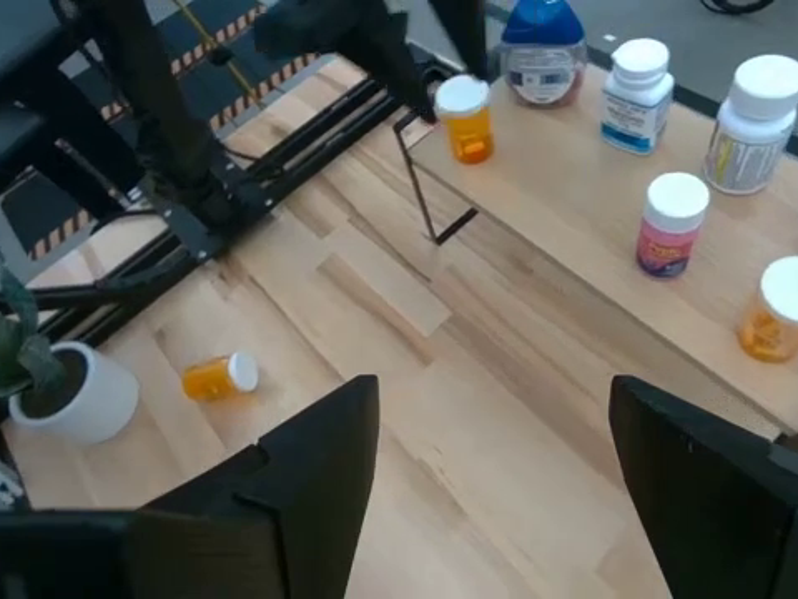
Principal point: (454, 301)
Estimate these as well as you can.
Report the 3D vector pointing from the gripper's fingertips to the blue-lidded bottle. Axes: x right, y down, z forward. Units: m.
[0.072, -0.236, 0.348]
